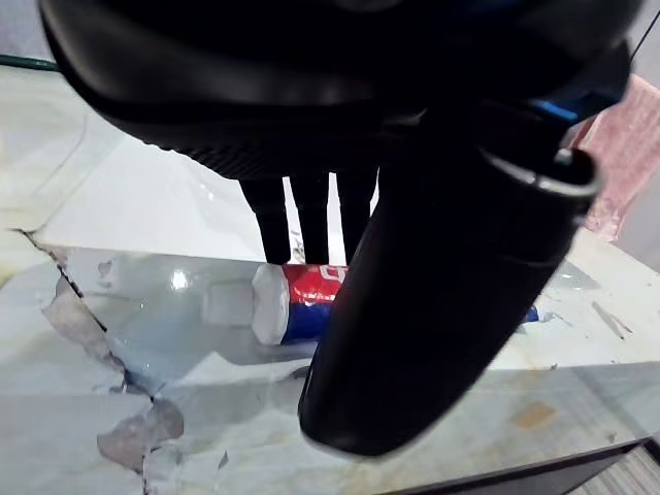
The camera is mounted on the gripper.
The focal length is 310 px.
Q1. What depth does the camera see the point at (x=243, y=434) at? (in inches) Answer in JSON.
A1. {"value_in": 5.3}

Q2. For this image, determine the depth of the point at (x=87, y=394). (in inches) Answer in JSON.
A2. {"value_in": 4.0}

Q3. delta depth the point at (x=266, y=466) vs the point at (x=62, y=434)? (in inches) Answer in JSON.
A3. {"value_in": 1.7}

